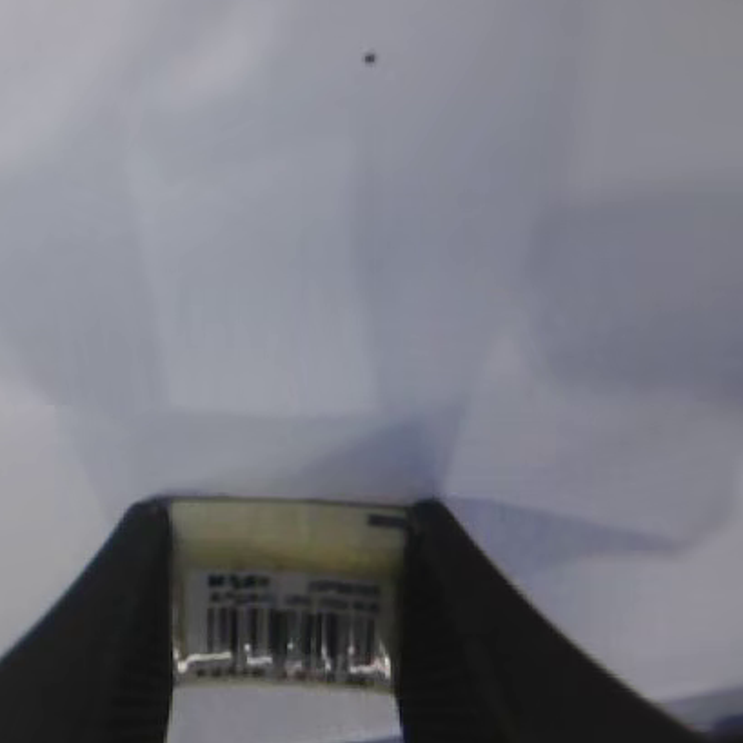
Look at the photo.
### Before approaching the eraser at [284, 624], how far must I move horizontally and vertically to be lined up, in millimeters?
Right by 0 mm; down by 5 mm.

